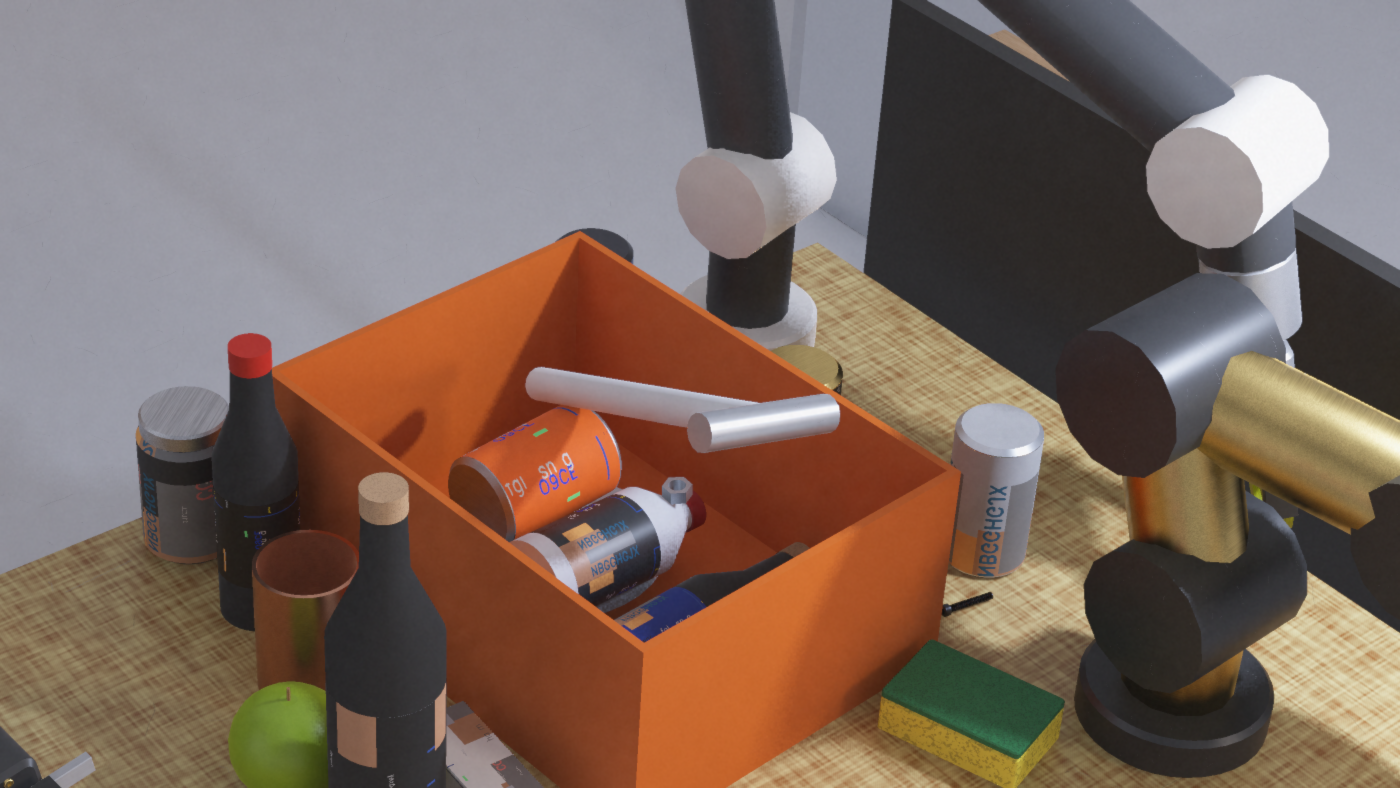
Prompt: Which object, the bolt at (965, 603) or the bottle at (385, 658), has more distance to the camera?
[A] the bolt [B] the bottle
Response: A

Prompt: What depth does the camera see the spot at pixel (910, 630) at?
[A] 0.5 meters [B] 4.0 meters [C] 2.0 meters [D] 1.0 meters
Response: C

Prompt: Please give distance of the bottle at (385, 658) from the can at (537, 472).
[A] 0.2 meters [B] 0.3 meters
Response: B

Prompt: Are the camera and the jar at (179, 472) separated by more than 1 meter?
[A] No [B] Yes
Response: B

Prompt: Guess how far the spot at pixel (793, 380) is from the lens.
[A] 3.7 meters [B] 6.7 meters [C] 2.0 meters
Response: C

Prompt: What's the 3D distance the jar at (179, 472) to the bolt at (965, 603)?
[A] 0.6 meters [B] 0.9 meters [C] 2.3 meters [D] 1.5 meters
Response: A

Prompt: How far away does the can at (537, 472) sit from the point where this was shot?
[A] 4.1 meters [B] 2.0 meters
Response: B

Prompt: How far off is the spot at pixel (813, 341) from whoever took this picture?
[A] 2.3 meters [B] 1.4 meters
Response: A

